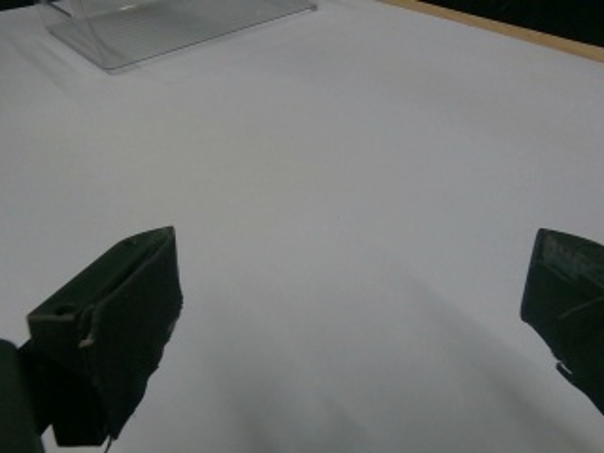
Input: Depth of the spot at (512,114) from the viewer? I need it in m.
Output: 0.285 meters
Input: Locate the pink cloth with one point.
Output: no pink cloth in view
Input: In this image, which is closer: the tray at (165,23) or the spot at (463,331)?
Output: the spot at (463,331)
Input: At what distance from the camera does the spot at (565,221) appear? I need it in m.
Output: 0.209 meters
